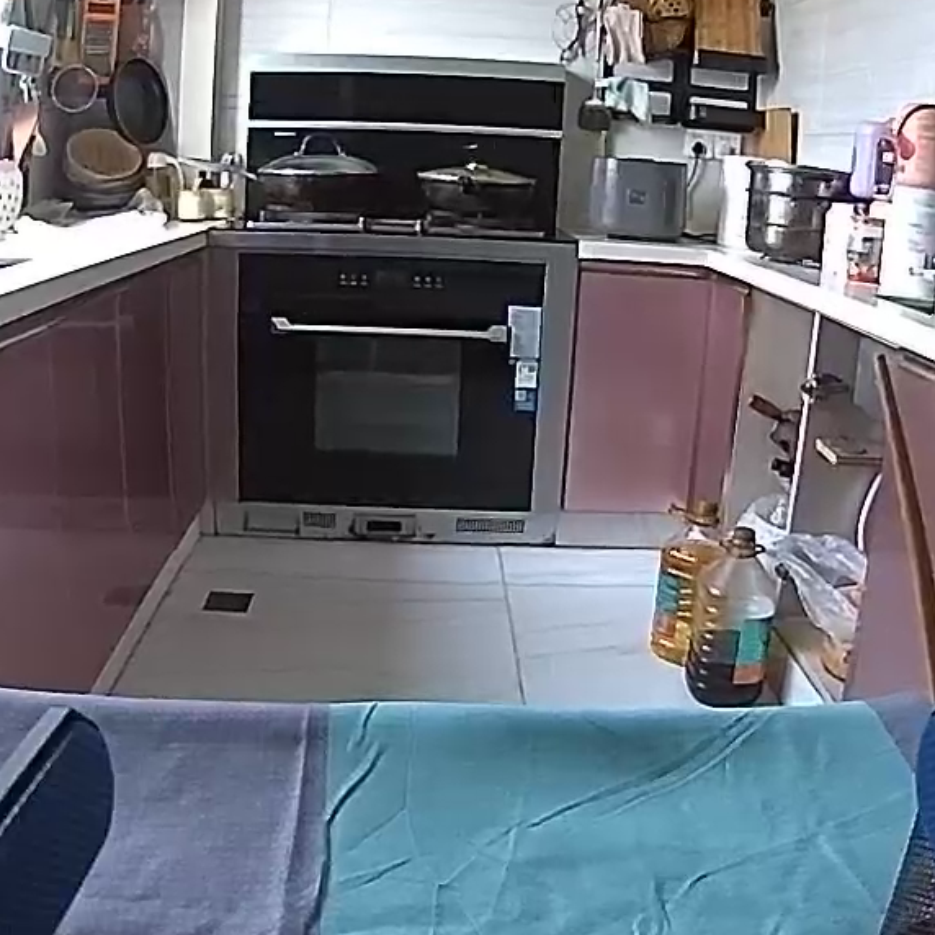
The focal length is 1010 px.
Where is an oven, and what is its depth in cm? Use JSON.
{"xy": [399, 370], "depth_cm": 253.0}
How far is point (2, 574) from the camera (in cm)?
117.0
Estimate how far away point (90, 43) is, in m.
2.525
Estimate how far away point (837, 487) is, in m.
1.878
